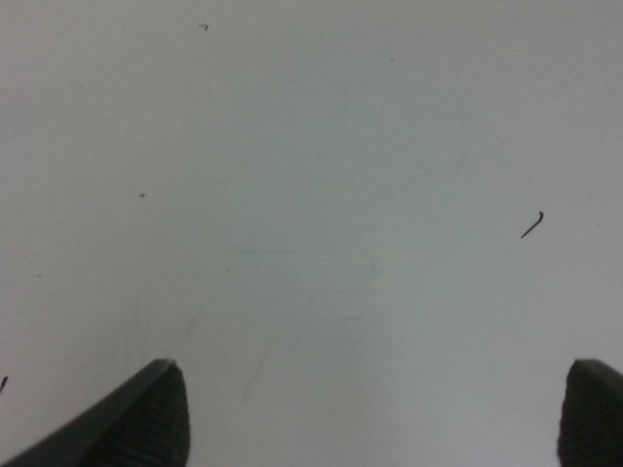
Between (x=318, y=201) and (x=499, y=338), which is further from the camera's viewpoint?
(x=318, y=201)

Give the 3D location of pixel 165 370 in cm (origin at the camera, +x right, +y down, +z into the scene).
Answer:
(-2.5, 2.4, 10.8)

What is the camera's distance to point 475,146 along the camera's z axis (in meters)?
0.330

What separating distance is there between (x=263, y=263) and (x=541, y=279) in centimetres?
12.4

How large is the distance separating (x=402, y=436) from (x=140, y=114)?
282mm

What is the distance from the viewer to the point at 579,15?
0.408 meters

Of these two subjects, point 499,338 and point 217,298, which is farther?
point 217,298

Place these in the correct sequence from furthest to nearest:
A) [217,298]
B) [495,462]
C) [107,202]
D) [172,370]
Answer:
[107,202], [217,298], [495,462], [172,370]

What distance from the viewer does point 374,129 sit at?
0.355m

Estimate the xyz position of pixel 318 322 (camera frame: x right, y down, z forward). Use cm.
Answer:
(0.3, 3.8, 26.2)

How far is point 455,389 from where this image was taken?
0.228m

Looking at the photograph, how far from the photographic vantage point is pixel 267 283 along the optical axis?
284 millimetres

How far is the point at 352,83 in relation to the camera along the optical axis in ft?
1.295

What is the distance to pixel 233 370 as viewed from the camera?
0.253m

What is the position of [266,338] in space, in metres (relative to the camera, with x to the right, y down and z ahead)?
(-0.019, 0.044, 0.261)

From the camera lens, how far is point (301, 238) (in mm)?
301

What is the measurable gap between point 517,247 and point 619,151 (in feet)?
0.281

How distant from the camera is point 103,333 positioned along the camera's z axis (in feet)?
0.917

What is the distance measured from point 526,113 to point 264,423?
0.223 meters

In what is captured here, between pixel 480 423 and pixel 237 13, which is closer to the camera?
pixel 480 423

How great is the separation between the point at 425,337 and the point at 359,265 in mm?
50

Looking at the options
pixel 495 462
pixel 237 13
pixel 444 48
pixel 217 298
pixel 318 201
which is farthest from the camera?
pixel 237 13

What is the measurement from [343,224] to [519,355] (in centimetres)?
10.7
